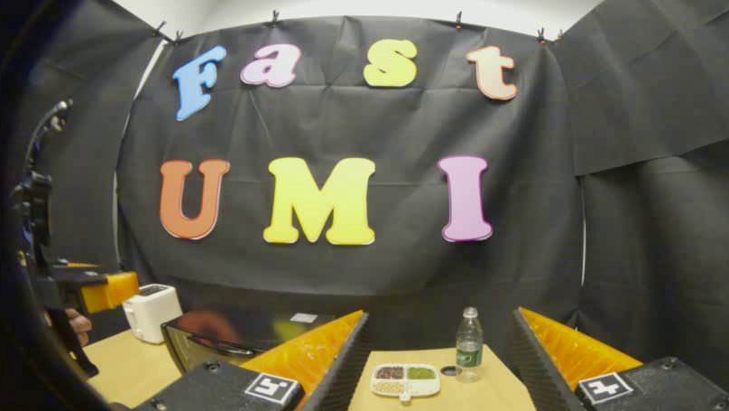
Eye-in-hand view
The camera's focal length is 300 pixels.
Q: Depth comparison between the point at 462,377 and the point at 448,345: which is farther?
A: The point at 448,345
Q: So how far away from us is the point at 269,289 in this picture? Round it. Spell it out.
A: Eighty-eight centimetres
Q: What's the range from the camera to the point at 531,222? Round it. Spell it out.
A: Eighty-four centimetres
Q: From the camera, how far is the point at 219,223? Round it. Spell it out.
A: Ninety-one centimetres
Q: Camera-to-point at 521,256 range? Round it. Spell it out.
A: Eighty-four centimetres
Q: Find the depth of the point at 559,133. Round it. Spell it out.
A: Eighty-six centimetres
